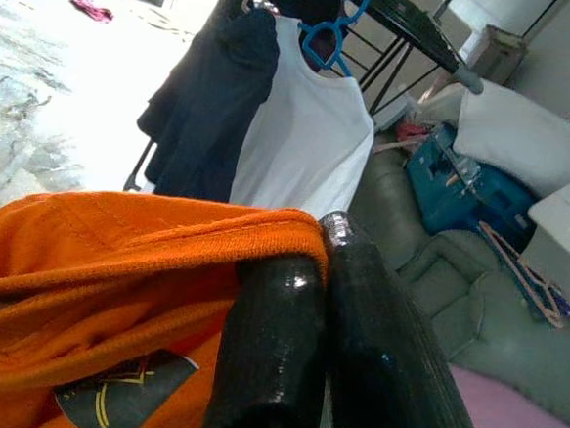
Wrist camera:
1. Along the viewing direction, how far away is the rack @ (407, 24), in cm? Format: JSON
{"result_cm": 70.2}
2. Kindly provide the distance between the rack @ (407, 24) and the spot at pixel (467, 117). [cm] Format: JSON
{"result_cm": 61.9}
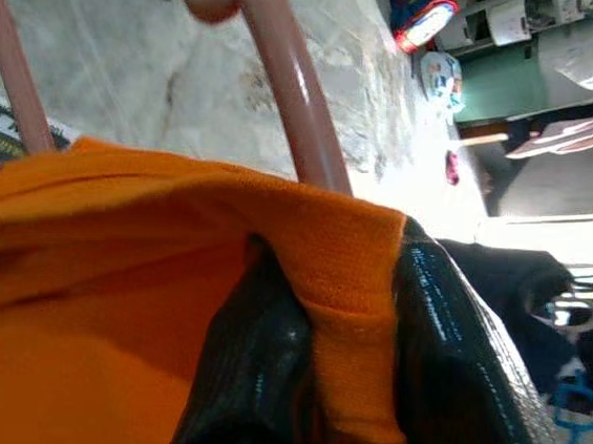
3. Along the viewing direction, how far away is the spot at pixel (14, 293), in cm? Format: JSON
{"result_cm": 11.6}
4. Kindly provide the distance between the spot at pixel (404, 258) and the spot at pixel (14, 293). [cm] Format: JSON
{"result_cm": 10.7}
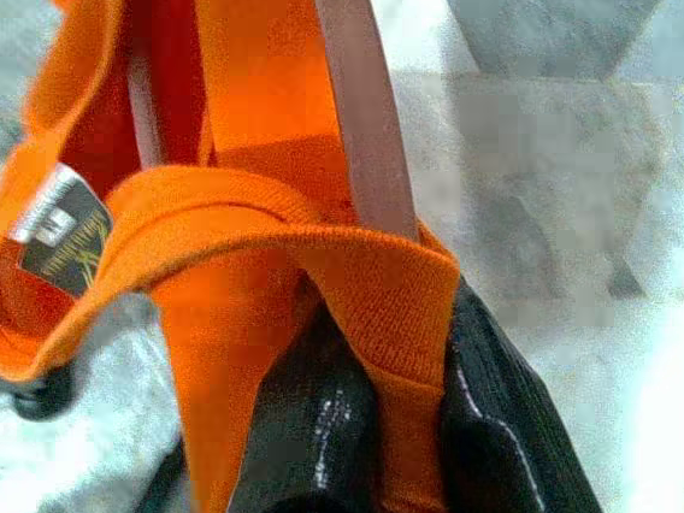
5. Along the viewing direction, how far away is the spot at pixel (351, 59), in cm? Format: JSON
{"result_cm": 7.0}
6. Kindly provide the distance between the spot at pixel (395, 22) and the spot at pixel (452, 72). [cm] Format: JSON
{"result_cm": 10.7}
